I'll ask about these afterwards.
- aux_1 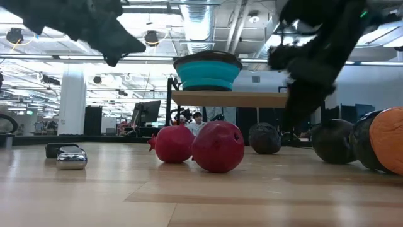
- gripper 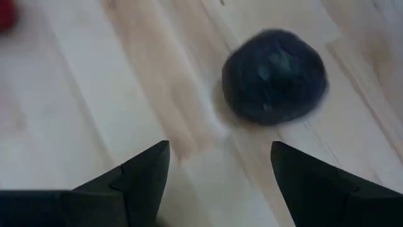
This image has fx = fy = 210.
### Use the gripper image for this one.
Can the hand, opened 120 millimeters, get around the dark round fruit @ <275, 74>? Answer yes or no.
Yes

